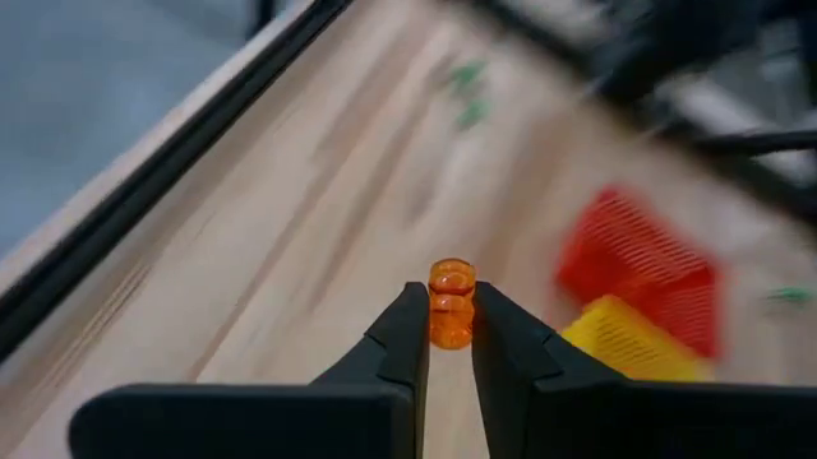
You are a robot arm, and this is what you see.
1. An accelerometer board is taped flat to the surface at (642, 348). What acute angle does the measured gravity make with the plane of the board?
51°
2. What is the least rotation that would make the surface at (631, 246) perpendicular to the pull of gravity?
48°
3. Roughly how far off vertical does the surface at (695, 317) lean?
9°
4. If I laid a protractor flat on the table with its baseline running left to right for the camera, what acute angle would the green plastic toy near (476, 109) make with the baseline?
53°
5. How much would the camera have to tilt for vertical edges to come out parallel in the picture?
57°
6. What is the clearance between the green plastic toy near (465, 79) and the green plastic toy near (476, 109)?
11 mm
